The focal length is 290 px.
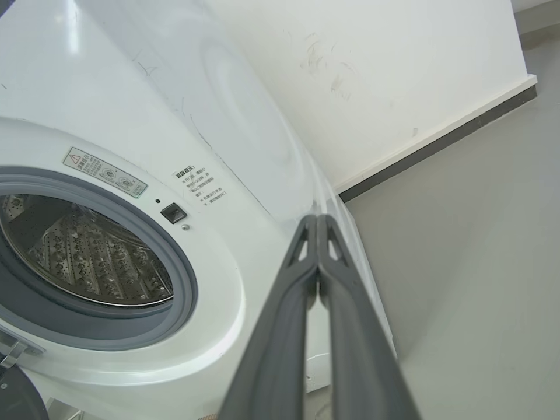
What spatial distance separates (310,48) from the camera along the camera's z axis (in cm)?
79.0

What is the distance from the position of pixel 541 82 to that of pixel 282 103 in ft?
2.75

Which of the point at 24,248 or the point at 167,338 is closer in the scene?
the point at 167,338

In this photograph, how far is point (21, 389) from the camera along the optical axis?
49.9 centimetres

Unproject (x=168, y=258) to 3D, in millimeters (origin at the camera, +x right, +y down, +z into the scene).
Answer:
(-147, 65, 404)

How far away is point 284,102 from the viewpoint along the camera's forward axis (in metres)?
0.88

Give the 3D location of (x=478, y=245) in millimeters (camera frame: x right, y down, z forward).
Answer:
(441, 79, 592)

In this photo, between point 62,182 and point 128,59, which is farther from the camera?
point 62,182

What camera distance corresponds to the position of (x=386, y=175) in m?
0.97

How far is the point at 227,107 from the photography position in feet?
1.33

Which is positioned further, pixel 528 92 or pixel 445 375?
pixel 528 92

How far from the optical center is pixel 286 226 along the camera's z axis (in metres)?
0.37

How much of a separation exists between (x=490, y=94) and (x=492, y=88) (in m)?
0.02

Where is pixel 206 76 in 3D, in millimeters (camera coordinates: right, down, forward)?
(-97, -179, 395)

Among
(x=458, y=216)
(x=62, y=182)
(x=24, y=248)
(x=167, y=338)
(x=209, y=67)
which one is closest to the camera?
(x=62, y=182)

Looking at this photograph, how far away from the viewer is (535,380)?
380 mm

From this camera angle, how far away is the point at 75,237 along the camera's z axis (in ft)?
2.38

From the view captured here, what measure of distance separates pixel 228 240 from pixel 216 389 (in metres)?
0.37

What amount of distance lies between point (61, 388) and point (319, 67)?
944mm

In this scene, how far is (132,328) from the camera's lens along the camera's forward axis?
0.53 m

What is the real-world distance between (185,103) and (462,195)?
71.7 cm

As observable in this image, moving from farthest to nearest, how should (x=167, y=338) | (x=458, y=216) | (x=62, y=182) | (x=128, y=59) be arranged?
1. (x=458, y=216)
2. (x=167, y=338)
3. (x=62, y=182)
4. (x=128, y=59)

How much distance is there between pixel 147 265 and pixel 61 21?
0.64 metres
